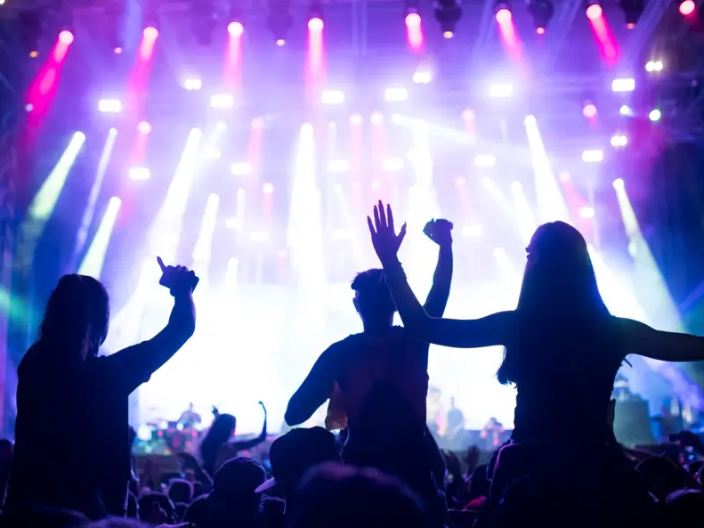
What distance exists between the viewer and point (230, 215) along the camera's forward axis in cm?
1875

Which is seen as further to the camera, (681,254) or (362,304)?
(681,254)

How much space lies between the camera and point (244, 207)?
1891 centimetres

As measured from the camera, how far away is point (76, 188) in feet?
51.1

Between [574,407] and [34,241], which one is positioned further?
[34,241]

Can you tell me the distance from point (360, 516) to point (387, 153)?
16084 mm

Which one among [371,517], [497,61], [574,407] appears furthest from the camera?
[497,61]

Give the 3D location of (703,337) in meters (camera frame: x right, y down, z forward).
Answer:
(1.11, 0.23, 2.38)

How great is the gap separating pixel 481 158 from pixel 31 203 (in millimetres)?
9514

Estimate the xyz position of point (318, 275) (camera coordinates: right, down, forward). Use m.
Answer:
(-0.84, 0.29, 18.64)

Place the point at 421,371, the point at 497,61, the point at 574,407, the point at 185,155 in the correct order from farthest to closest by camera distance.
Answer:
1. the point at 185,155
2. the point at 497,61
3. the point at 421,371
4. the point at 574,407

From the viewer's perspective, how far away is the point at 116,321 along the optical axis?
56.1 feet

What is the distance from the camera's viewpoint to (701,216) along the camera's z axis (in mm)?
15120

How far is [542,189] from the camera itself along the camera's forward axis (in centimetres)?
1691

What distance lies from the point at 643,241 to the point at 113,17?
38.5ft

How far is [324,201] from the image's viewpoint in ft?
60.8

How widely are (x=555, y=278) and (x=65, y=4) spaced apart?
9.91 metres

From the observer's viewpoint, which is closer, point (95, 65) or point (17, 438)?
point (17, 438)

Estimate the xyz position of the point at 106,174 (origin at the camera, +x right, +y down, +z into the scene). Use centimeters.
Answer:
(-532, -195, 1614)

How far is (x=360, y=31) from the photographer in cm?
1275

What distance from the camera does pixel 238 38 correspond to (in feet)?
42.8

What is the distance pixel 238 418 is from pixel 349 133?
6973 millimetres

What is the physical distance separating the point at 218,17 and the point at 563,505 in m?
10.3
